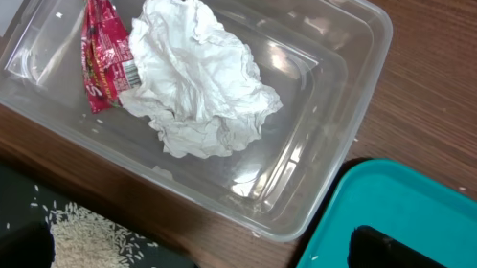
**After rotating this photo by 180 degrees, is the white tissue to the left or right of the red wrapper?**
left

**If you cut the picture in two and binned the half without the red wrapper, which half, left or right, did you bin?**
right

